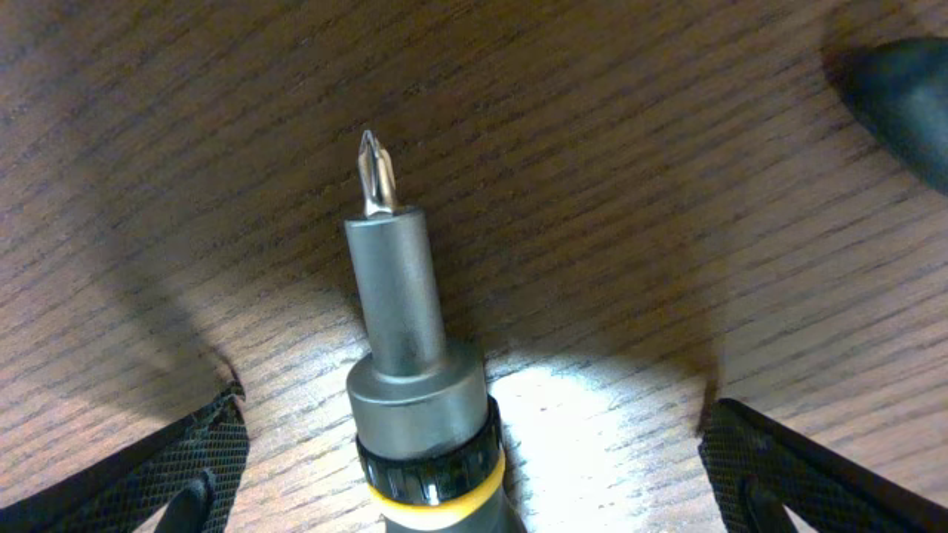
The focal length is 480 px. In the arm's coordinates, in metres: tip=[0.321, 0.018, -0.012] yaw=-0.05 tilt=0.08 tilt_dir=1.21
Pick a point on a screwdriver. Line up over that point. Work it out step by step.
Screwdriver: pixel (425, 413)
Where the gripper would land: (468, 440)
Error right in the image ≈ -0.006 m
Error up in the image ≈ 0.021 m
Image right, in the arm's axes = (cos(yaw), sin(yaw)) = (cos(-0.05), sin(-0.05)) = (0.999, -0.050)
Image up, in the arm's axes = (-sin(yaw), cos(yaw)) = (0.050, 0.999)
Move = error right * image right + error up * image up = -0.006 * (0.999, -0.050) + 0.021 * (0.050, 0.999) = (-0.005, 0.021) m
Goal = tip + move = (0.321, 0.018) + (-0.005, 0.021) = (0.316, 0.039) m
Distance to move = sqrt((-0.005)^2 + 0.021^2) = 0.022 m
Lined up already (within 0.02 m)? 0.022 >= 0.02, so no
